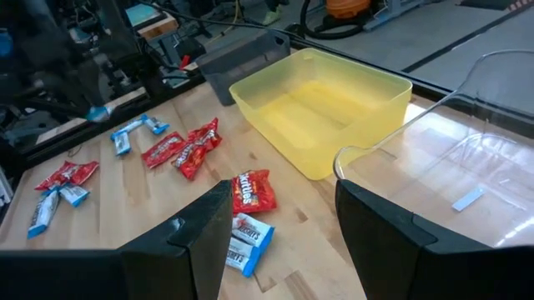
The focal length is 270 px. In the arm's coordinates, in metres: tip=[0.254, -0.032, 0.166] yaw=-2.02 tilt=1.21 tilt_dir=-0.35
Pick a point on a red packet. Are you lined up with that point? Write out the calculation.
Red packet: pixel (169, 145)
Where the gripper would land if lowered vertically: below the image
Offset right in the image ≈ -0.230 m
Offset up in the image ≈ 0.288 m
Image right, in the arm's axes = (cos(yaw), sin(yaw)) = (cos(-2.02), sin(-2.02)) = (-0.434, -0.901)
Image up, in the arm's axes = (-sin(yaw), cos(yaw)) = (0.901, -0.434)
Move = offset right · image right + offset up · image up = -0.230 · (-0.434, -0.901) + 0.288 · (0.901, -0.434) = (0.359, 0.082) m
Goal = tip + move = (0.254, -0.032) + (0.359, 0.082) = (0.613, 0.050) m
Length of the move = √(0.359² + 0.082²) = 0.368 m
Lined up (within 0.02 m)? 0.368 ≥ 0.02, so no
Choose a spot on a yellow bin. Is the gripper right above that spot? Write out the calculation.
Yellow bin: pixel (323, 104)
Where the gripper would land if lowered vertically: below the image
Offset right in the image ≈ 0.043 m
Offset up in the image ≈ 0.324 m
Image right, in the arm's axes = (cos(yaw), sin(yaw)) = (cos(-2.02), sin(-2.02)) = (-0.434, -0.901)
Image up, in the arm's axes = (-sin(yaw), cos(yaw)) = (0.901, -0.434)
Move = offset right · image right + offset up · image up = 0.043 · (-0.434, -0.901) + 0.324 · (0.901, -0.434) = (0.273, -0.179) m
Goal = tip + move = (0.254, -0.032) + (0.273, -0.179) = (0.527, -0.211) m
Length of the move = √(0.273² + (-0.179)²) = 0.326 m
Lined up (within 0.02 m)? 0.326 ≥ 0.02, so no
